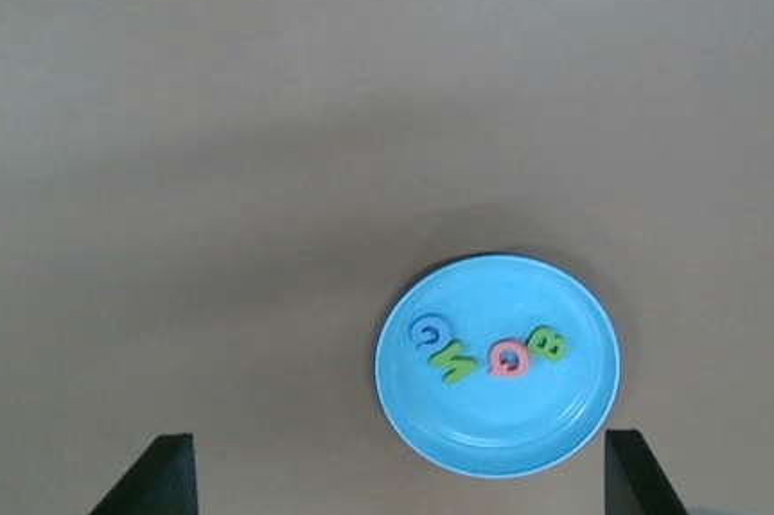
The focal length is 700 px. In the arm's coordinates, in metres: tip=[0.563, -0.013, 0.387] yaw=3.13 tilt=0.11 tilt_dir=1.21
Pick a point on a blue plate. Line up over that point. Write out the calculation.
Blue plate: pixel (500, 359)
Spot straight below the gripper: (445, 157)
Gap right in the picture ≈ 0.043 m
Gap up in the picture ≈ -0.170 m
Picture right, in the arm's axes = (cos(yaw), sin(yaw)) = (cos(3.13), sin(3.13)) = (-1.000, 0.012)
Picture up, in the arm's axes = (-sin(yaw), cos(yaw)) = (-0.012, -1.000)
Move = gap right × picture right + gap up × picture up = 0.043 × (-1.000, 0.012) + (-0.170) × (-0.012, -1.000) = (-0.041, 0.171) m
Goal = tip + move = (0.563, -0.013) + (-0.041, 0.171) = (0.522, 0.158) m
Length of the move = √((-0.041)² + 0.171²) = 0.176 m
Lined up before the move (within 0.02 m)? 0.176 ≥ 0.02, so no
